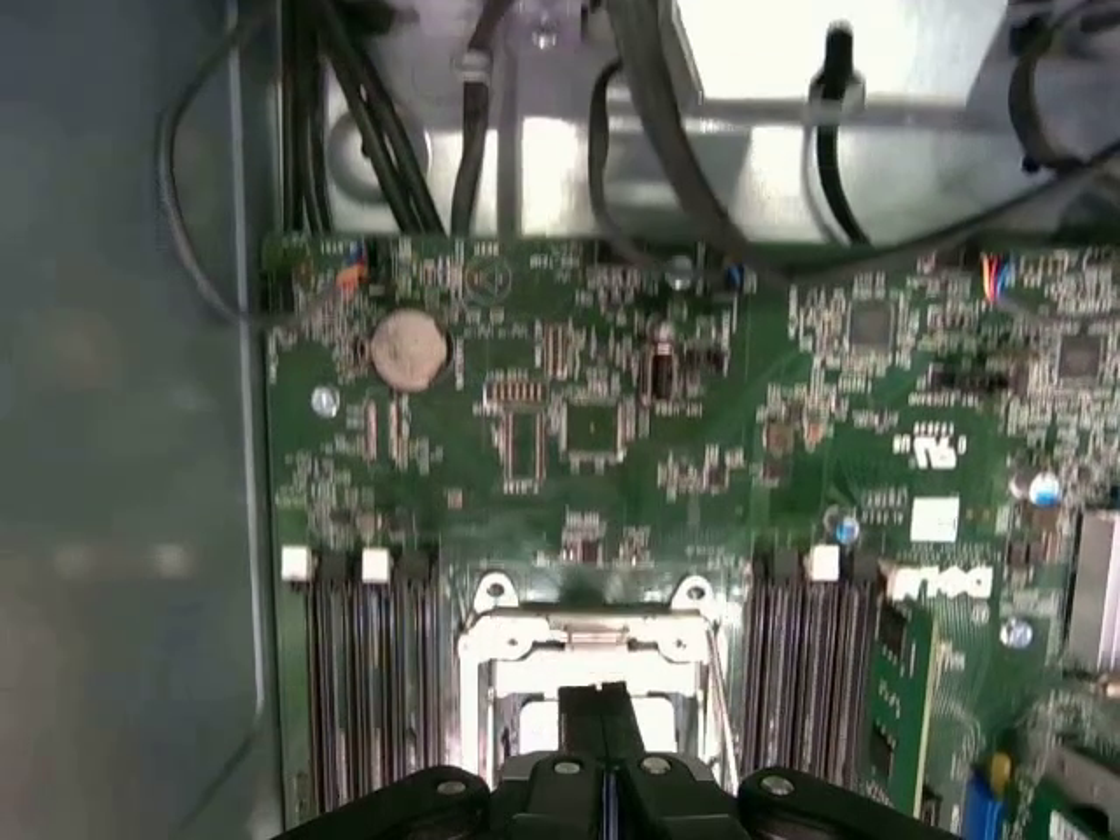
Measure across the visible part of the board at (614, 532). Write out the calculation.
Actual span ≈ 22.4 cm
Edges: (273, 530), (1075, 536)
Apparent span = sqrt((1075 - 273)^2 + (536 - 530)^2) = 802 px
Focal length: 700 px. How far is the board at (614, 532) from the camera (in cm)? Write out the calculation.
Depth = focal length * actual span / apparent span = 700 * 22.4 / 802 = 19.6 cm
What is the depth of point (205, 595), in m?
0.16
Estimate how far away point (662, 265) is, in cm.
18.3
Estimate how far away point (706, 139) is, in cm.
19.2
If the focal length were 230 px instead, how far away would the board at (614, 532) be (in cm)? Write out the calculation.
Depth = focal length * actual span / apparent span = 230 * 22.4 / 802 = 6.4 cm
